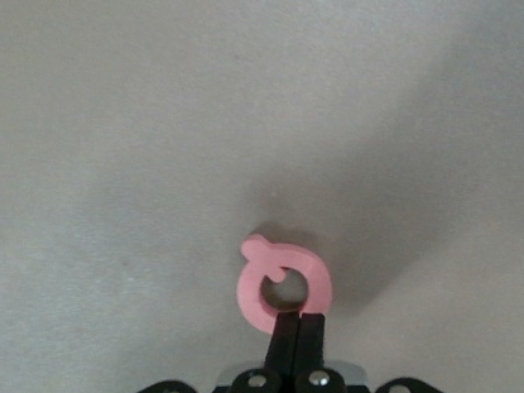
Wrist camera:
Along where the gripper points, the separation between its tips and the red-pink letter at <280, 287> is 14 millimetres.
